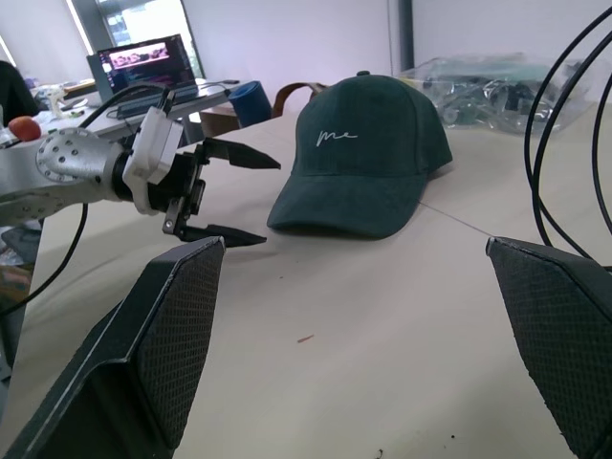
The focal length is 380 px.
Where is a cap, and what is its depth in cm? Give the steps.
Location: (370, 138)
Endpoints: (297, 142), (426, 180)
Apparent size = sqrt((426 - 297)^2 + (180 - 142)^2) = 134 px
True size ≈ 16.2 cm
Distance = focal length * true size / apparent size = 380 * 16.2 / 134 = 45.9 cm
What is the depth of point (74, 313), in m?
0.347
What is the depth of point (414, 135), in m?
0.431
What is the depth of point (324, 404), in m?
0.219
